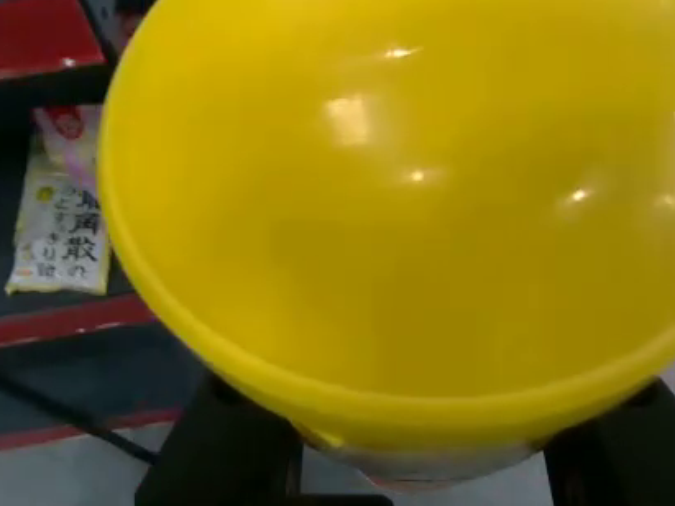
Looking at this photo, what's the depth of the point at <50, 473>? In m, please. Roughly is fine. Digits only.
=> 1.07
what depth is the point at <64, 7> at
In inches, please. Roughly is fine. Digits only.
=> 13
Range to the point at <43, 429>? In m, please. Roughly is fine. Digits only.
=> 1.07
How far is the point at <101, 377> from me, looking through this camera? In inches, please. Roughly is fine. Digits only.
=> 43
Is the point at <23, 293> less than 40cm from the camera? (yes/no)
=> No.
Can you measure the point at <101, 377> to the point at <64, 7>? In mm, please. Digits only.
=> 909
